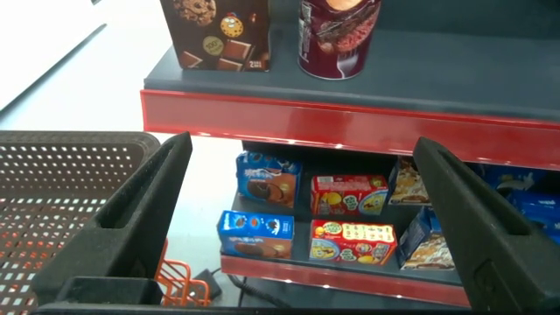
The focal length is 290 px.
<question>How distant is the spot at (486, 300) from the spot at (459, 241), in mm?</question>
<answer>19 mm</answer>
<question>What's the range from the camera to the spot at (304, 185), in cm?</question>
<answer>62.9 cm</answer>
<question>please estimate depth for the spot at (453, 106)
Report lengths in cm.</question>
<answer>24.4 cm</answer>
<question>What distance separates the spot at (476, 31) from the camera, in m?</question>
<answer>0.326 m</answer>
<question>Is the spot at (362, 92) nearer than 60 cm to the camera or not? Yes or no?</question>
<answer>yes</answer>
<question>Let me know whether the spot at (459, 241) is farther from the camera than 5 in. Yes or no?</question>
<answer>no</answer>
